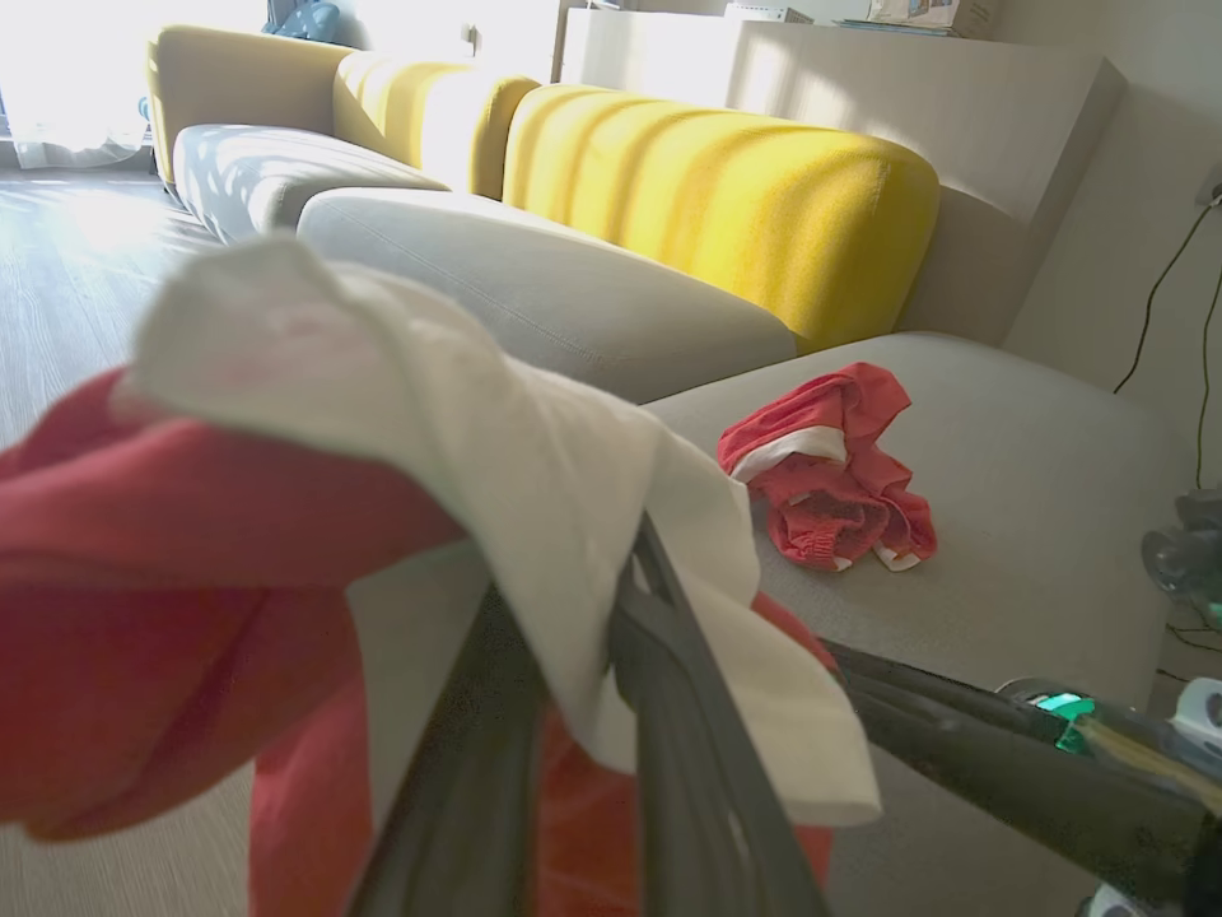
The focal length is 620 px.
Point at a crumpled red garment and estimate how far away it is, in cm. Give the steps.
Position in the image: (829, 484)
Edges: (792, 391), (891, 569)
Apparent size = √((891 − 792)² + (569 − 391)²) = 204 px
Real size ≈ 15.7 cm
Distance from the camera = focal length × real size ÷ apparent size = 620 × 15.7 ÷ 204 = 47.7 cm
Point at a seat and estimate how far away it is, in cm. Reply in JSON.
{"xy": [1013, 510], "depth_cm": 58.2}
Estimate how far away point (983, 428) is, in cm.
72.4
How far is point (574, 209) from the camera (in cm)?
152.2
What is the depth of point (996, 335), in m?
1.18
